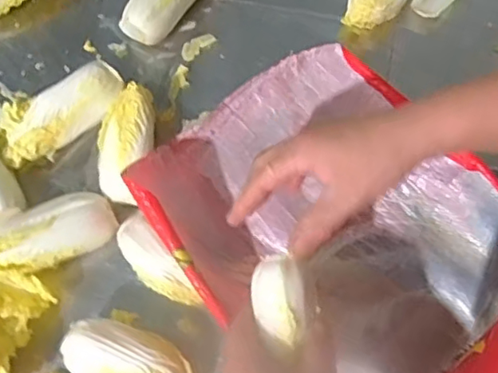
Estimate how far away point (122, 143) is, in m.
0.487
